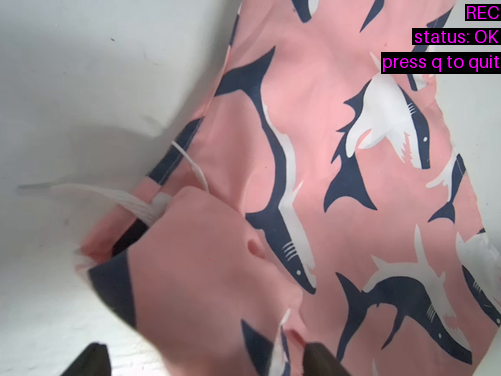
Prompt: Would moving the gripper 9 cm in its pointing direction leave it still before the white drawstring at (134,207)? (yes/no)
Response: No.

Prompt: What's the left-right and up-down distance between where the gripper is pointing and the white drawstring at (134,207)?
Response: Left by 3.7 cm, up by 2.0 cm.

